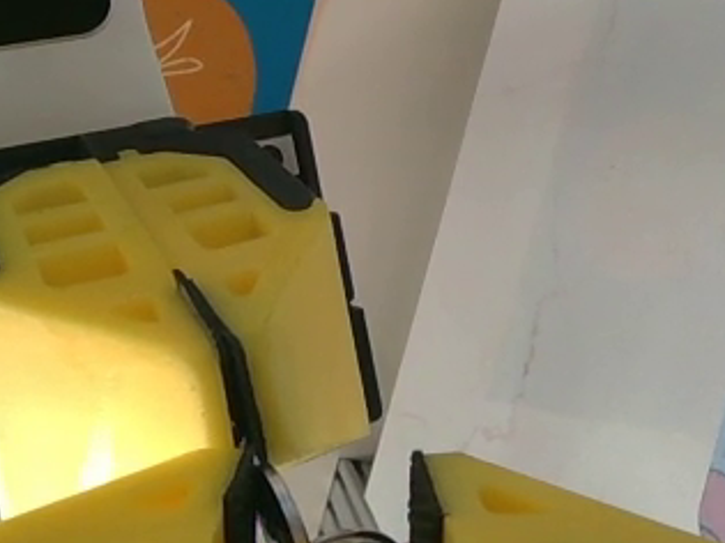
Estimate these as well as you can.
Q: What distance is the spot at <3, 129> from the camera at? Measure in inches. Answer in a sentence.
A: The camera sees the spot at <3, 129> at a depth of 6.2 in.
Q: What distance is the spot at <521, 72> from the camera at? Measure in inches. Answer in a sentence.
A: The camera sees the spot at <521, 72> at a depth of 24.9 in.
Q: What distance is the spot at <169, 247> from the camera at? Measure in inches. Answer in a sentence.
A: The camera sees the spot at <169, 247> at a depth of 4.5 in.
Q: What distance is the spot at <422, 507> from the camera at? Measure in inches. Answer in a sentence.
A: The camera sees the spot at <422, 507> at a depth of 3.4 in.
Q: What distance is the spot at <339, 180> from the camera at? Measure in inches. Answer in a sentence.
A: The camera sees the spot at <339, 180> at a depth of 30.8 in.
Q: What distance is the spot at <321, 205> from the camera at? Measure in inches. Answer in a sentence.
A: The camera sees the spot at <321, 205> at a depth of 4.9 in.
